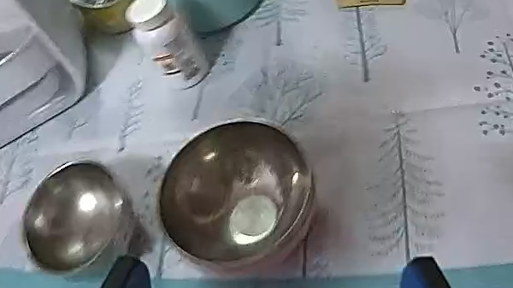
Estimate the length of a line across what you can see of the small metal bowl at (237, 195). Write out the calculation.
True size ≈ 11.8 cm
Edges: (161, 221), (309, 169)
Apparent size = √((309 - 161)² + (221 - 169)²) = 157 px
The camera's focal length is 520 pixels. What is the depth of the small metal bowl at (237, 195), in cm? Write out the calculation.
Distance = focal length · true size / apparent size = 520 · 11.8 / 157 = 39.1 cm
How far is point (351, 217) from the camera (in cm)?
40.4
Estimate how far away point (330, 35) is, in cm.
51.5
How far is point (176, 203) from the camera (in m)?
0.393
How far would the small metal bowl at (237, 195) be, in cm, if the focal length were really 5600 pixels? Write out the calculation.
Distance = focal length · true size / apparent size = 5600 · 11.8 / 157 = 420.9 cm
